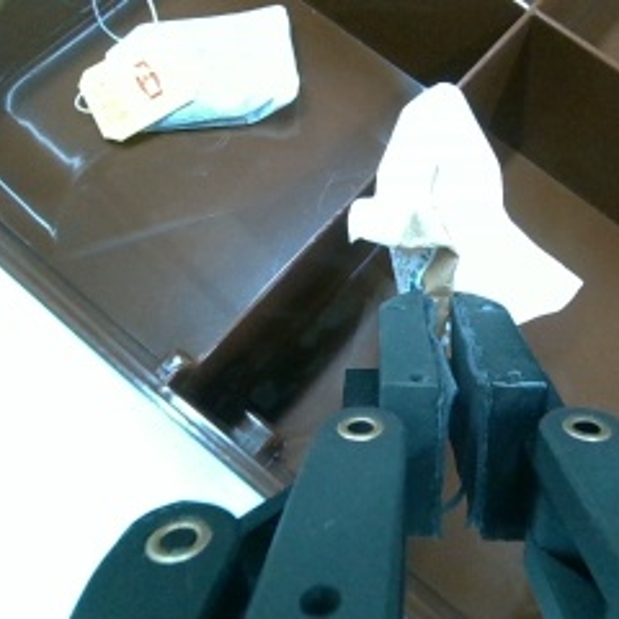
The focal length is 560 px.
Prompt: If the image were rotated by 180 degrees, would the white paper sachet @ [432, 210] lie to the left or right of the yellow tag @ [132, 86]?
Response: left

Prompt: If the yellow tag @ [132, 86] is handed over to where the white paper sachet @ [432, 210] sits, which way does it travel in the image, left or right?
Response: right

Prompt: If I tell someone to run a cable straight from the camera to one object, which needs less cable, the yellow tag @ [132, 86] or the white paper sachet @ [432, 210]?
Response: the white paper sachet

